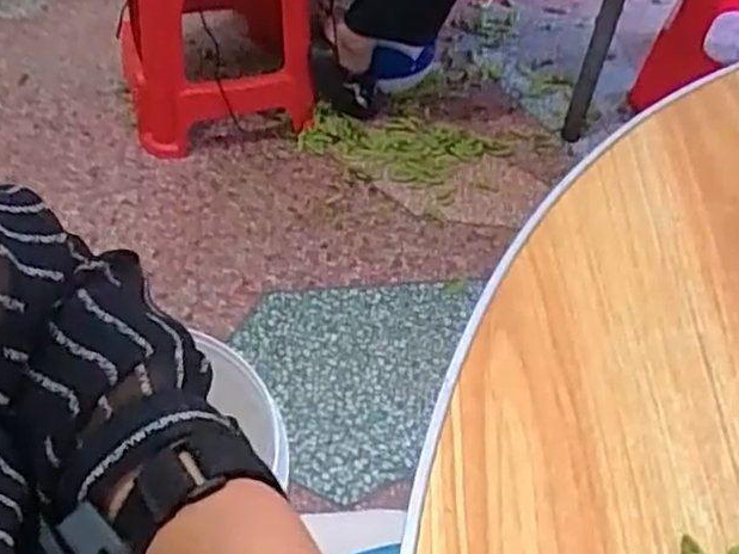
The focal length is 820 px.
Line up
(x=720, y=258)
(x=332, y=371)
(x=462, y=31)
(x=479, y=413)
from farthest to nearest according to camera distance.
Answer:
1. (x=462, y=31)
2. (x=332, y=371)
3. (x=720, y=258)
4. (x=479, y=413)

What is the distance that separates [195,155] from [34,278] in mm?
1503

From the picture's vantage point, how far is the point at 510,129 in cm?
191.0

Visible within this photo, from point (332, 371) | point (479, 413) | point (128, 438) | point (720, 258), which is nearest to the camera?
point (128, 438)

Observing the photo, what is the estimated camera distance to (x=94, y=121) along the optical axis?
184.5 centimetres

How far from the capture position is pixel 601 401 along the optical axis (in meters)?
0.399

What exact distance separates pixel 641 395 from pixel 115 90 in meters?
1.696

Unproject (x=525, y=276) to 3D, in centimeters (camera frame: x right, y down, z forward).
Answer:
(8.5, -0.1, 45.8)

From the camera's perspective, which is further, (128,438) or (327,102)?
(327,102)

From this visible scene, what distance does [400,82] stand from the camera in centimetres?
202.4

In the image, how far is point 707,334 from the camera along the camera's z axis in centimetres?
43.0

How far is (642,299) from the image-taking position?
0.446m

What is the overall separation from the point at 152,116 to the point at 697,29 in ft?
4.724

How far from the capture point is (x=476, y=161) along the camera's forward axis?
179.8cm

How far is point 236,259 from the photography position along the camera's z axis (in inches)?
60.96

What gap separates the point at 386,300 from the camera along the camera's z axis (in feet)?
4.847

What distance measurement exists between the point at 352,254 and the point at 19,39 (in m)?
1.128

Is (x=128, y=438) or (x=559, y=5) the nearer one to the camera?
(x=128, y=438)

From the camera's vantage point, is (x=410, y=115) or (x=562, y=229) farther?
(x=410, y=115)

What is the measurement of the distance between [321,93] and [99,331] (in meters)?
1.515

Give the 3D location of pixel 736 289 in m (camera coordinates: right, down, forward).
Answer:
(0.196, 0.007, 0.456)

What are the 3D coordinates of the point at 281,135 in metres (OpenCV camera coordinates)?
(-0.198, -0.315, 1.819)

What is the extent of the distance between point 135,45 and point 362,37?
19.39 inches
